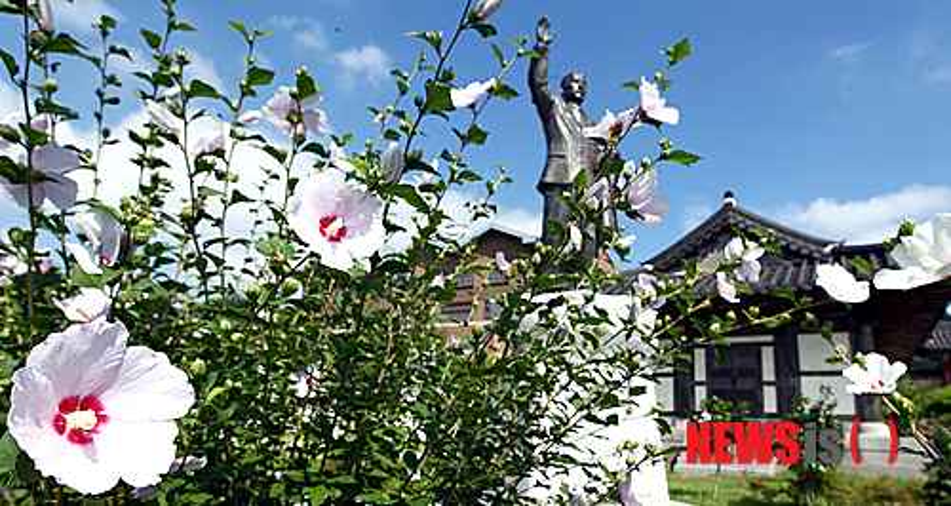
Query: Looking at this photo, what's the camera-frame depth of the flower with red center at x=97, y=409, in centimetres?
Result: around 36.0 cm
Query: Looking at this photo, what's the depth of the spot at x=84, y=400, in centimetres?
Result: around 35.8 cm
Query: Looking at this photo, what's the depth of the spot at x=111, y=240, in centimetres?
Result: around 41.9 cm
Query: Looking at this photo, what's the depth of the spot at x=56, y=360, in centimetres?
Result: around 34.5 cm
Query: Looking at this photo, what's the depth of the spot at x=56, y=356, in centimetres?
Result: around 34.4 cm
